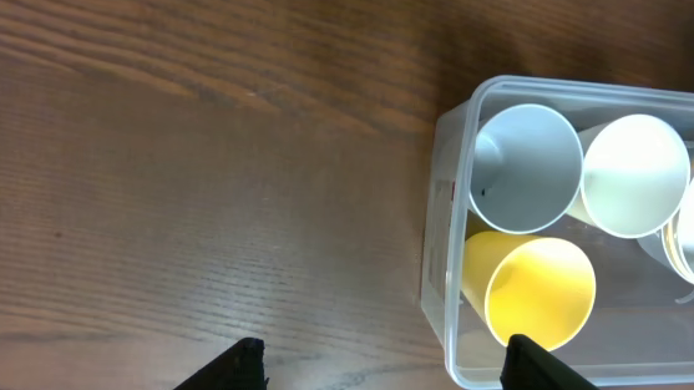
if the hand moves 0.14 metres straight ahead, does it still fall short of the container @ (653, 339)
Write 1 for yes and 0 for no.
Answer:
1
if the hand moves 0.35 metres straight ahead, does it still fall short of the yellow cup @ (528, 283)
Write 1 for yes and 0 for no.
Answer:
0
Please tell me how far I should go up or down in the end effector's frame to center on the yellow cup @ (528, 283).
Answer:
Down by 0.108 metres.
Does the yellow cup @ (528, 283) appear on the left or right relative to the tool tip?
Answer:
Right.
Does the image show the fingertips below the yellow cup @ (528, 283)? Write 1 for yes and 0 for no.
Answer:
1.
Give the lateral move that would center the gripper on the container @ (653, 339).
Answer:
Right by 0.254 metres.
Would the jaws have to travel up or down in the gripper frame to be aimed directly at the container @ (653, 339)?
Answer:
Down.
